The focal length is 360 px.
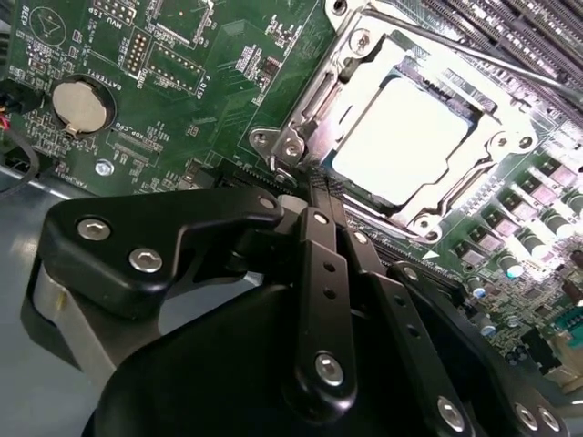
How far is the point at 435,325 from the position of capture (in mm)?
101

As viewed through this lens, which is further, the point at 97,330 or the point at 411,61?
the point at 411,61

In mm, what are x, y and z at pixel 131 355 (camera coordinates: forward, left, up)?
(61, 27, -24)

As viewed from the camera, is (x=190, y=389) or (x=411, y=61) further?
(x=411, y=61)

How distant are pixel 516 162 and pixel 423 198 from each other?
0.139 feet

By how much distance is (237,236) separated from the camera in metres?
0.10

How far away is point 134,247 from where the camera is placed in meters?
0.07

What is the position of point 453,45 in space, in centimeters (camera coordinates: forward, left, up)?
(12.7, -5.8, 6.1)

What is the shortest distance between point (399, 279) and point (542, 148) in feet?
0.30

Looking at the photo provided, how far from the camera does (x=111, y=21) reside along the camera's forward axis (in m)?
0.13

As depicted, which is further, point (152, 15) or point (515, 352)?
point (515, 352)

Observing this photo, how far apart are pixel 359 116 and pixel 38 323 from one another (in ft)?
0.38

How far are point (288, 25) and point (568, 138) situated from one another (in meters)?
0.12

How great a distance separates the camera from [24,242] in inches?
5.20

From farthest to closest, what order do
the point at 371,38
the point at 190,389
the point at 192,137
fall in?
the point at 192,137 > the point at 371,38 > the point at 190,389

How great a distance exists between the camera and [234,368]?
0.06 meters

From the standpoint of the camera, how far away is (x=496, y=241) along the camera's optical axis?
167mm

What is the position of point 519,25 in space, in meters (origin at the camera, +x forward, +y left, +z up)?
(0.123, -0.079, 0.066)

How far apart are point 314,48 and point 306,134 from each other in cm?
3.1

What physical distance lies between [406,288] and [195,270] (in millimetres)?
63

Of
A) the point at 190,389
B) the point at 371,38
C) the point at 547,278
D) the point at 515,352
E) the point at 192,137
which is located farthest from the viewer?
the point at 515,352

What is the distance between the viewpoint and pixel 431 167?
148 mm

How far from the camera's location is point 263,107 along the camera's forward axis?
5.59 inches
